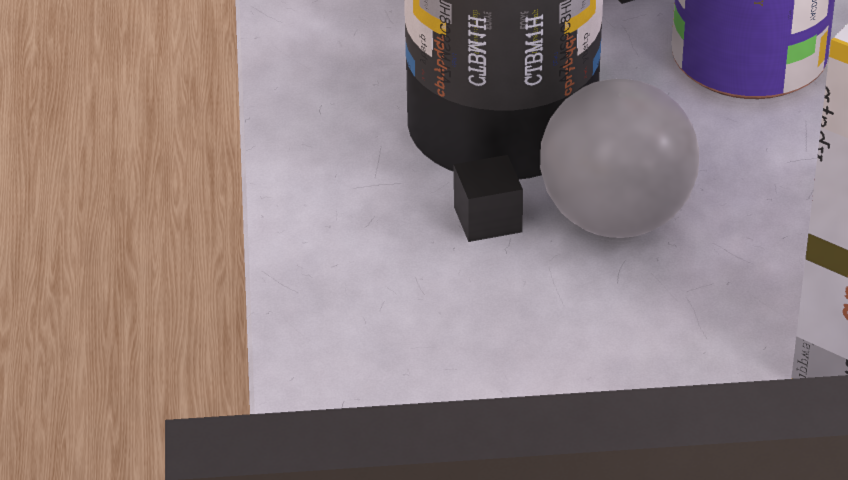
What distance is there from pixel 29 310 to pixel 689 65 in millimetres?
1338

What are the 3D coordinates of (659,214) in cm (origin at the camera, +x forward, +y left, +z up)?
(104.2, -10.0, 1.1)

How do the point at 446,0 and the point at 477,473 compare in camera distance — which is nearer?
the point at 477,473

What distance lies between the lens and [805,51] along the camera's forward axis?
1.131 meters

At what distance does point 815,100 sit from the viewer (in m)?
1.145

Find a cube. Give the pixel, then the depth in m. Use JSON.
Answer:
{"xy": [488, 198], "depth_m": 1.059}

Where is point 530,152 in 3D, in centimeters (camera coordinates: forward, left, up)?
(109.5, -4.7, 3.9)

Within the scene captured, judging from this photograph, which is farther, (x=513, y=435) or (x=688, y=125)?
(x=688, y=125)

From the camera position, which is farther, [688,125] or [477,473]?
[688,125]

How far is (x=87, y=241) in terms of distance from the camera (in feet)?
8.049

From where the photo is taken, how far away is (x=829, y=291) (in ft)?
3.159

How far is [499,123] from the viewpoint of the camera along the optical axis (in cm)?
108.3

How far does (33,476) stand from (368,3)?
1.104 meters

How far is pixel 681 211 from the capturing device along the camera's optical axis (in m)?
1.086

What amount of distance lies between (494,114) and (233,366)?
1265 mm

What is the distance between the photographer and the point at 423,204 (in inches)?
43.01

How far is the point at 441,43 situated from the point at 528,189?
0.266 feet

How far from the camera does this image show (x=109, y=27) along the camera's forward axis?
8.941ft
